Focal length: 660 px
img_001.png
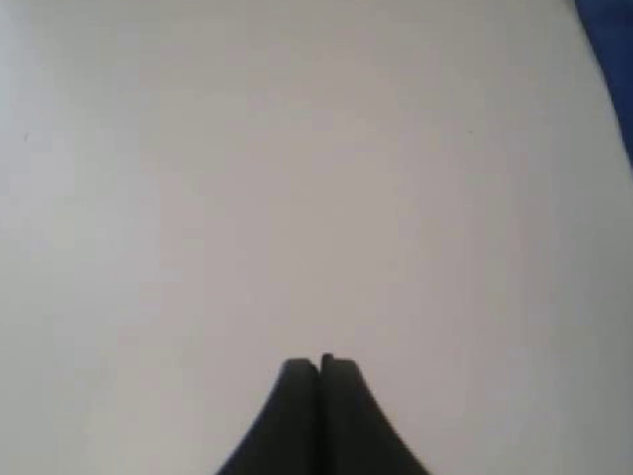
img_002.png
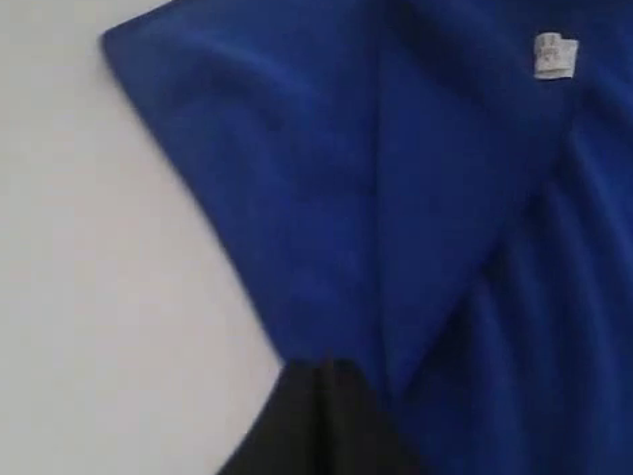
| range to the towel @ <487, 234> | 28.3 cm |
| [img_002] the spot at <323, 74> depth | 31.6 cm |
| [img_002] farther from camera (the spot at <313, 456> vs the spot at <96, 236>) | the spot at <96, 236> |
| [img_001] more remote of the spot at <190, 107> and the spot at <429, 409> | the spot at <190, 107> |
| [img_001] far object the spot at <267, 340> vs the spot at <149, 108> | the spot at <149, 108> |
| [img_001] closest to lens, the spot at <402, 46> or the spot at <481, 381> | the spot at <481, 381> |
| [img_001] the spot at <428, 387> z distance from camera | 41.9 cm |
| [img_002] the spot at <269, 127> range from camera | 30.1 cm |
